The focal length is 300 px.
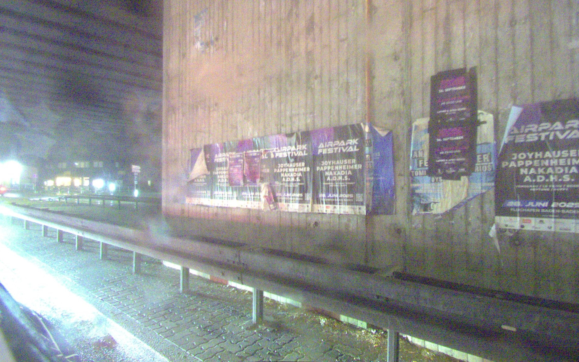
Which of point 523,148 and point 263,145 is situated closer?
point 523,148

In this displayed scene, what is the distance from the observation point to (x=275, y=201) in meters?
3.41

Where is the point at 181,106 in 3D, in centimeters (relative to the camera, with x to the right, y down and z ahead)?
(-162, -113, 472)

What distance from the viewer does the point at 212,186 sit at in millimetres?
4187

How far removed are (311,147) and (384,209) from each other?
37.5 inches

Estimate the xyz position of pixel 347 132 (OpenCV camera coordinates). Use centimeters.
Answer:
(59, -44, 286)

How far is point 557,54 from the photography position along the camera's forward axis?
1.94 meters

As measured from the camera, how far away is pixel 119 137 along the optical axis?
21681 millimetres

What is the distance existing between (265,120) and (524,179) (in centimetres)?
249

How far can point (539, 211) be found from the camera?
6.49 ft

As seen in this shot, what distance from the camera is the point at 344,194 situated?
2881 mm

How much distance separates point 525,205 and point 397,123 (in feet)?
3.58

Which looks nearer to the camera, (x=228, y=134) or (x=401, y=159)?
(x=401, y=159)

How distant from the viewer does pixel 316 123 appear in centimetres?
309

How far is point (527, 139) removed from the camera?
2016mm

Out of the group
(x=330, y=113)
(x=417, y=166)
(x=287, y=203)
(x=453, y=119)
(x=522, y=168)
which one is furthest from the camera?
(x=287, y=203)

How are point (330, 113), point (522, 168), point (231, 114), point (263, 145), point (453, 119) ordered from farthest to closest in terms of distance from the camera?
point (231, 114) → point (263, 145) → point (330, 113) → point (453, 119) → point (522, 168)

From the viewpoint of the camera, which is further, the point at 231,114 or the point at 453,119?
the point at 231,114

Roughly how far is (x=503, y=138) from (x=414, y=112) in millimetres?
652

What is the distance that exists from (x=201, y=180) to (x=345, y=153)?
232 centimetres

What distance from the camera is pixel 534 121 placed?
200 centimetres

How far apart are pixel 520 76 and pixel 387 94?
943 millimetres

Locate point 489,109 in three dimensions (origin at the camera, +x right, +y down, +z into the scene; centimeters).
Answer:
(146, -49, 215)
